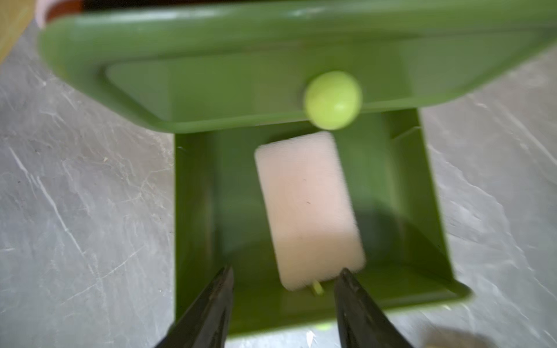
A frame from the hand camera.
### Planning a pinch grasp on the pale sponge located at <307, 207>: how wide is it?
about 7.2 cm

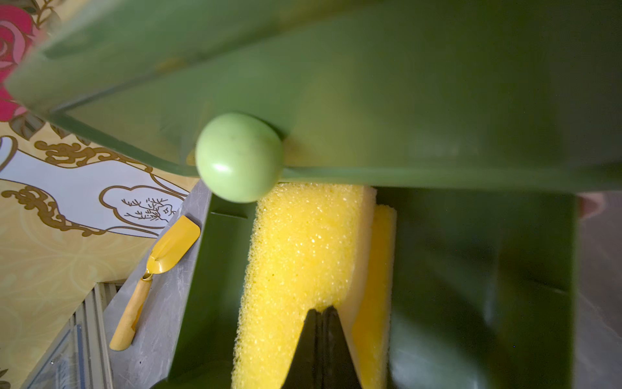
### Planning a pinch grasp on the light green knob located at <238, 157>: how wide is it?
about 2.3 cm

